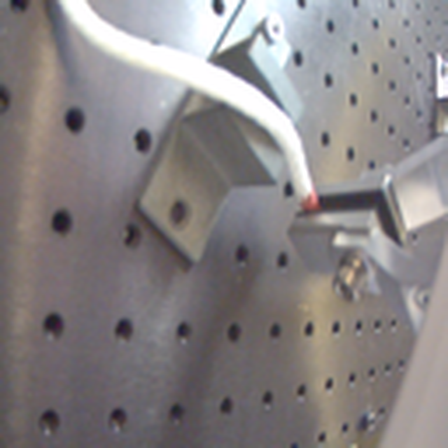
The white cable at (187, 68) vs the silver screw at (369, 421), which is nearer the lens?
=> The white cable.
